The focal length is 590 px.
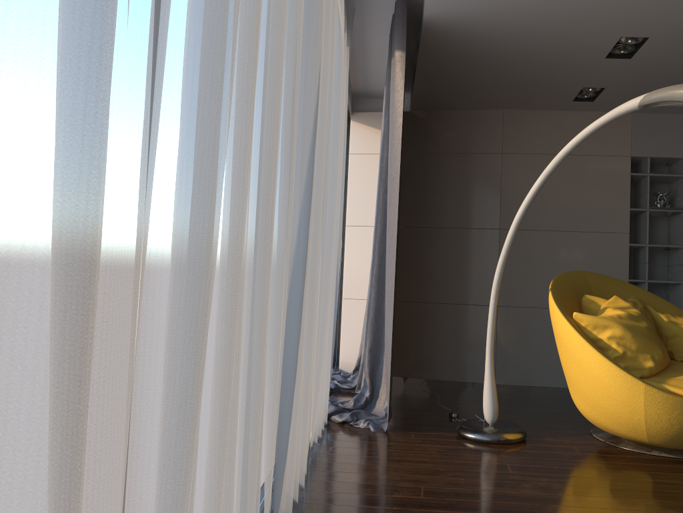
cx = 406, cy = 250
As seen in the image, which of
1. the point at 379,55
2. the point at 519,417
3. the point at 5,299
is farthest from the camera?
the point at 379,55

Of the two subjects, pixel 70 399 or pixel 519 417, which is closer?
pixel 70 399

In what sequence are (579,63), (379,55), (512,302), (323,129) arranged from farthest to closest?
(512,302) > (379,55) > (579,63) > (323,129)

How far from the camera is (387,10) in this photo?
3.94 metres

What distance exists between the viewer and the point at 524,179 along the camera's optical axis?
534 centimetres

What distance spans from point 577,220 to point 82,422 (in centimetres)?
515

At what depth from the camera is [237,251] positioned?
1071 mm

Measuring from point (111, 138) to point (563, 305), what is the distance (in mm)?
3089

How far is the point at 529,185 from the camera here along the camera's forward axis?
17.5 feet

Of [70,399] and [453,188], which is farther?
[453,188]

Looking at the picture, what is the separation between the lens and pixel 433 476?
265 cm

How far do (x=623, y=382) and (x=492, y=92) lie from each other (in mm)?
2852

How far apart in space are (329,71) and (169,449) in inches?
86.7

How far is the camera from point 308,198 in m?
1.95

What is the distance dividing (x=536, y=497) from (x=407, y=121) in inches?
153

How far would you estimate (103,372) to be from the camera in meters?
0.63

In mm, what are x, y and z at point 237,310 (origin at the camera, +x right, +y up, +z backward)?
(-308, -110, -1071)

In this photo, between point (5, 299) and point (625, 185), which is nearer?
point (5, 299)

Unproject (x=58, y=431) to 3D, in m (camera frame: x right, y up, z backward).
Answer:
(-0.29, -0.15, -0.49)

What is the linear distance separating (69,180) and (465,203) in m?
5.00

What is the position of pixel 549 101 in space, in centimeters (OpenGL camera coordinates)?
(125, 130, -511)

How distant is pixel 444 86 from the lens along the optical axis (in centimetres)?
484

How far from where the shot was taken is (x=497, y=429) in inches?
131
